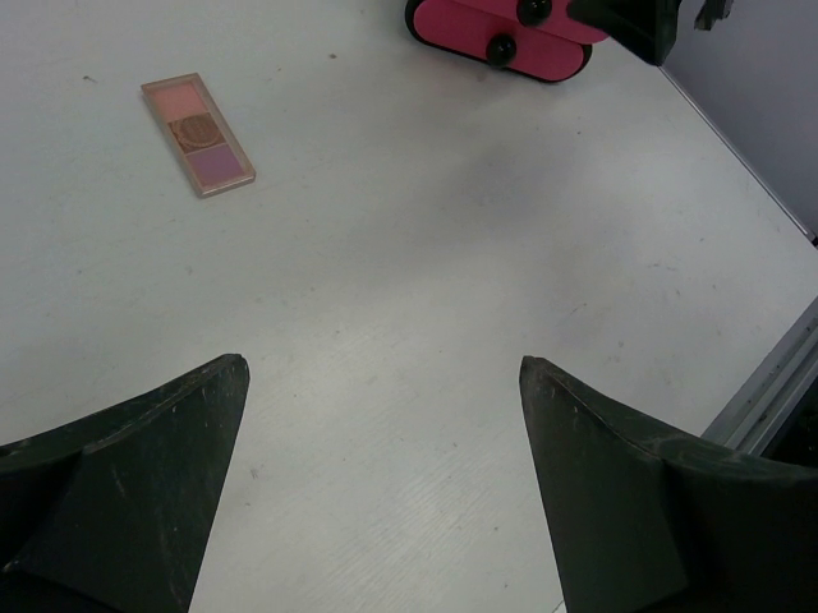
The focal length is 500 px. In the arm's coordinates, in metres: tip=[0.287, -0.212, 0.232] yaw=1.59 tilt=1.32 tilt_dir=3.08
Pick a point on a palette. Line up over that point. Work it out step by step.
Palette: at (200, 134)
Where the gripper would land: (295, 460)
Gap right in the picture ≈ -0.099 m
Gap up in the picture ≈ 0.243 m
Picture right, in the arm's axes = (cos(yaw), sin(yaw)) = (cos(1.59), sin(1.59)) = (-0.019, 1.000)
Picture up, in the arm's axes = (-sin(yaw), cos(yaw)) = (-1.000, -0.019)
Move = gap right × picture right + gap up × picture up = -0.099 × (-0.019, 1.000) + 0.243 × (-1.000, -0.019) = (-0.241, -0.104) m
Goal = tip + move = (0.287, -0.212) + (-0.241, -0.104) = (0.046, -0.316) m
Length of the move = √((-0.241)² + (-0.104)²) = 0.262 m
Lined up before moving (within 0.02 m)? 0.262 ≥ 0.02, so no
